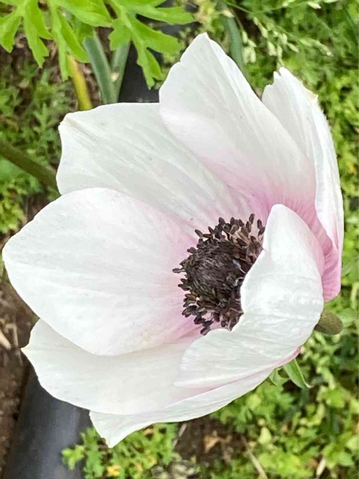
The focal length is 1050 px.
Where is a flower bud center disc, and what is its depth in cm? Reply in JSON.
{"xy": [219, 272], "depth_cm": 20.4}
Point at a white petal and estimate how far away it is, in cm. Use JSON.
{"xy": [320, 154], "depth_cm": 17.1}
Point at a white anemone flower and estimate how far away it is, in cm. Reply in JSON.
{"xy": [158, 247], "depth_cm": 20.3}
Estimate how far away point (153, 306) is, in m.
0.204
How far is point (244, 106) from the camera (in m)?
0.180
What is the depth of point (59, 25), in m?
0.240
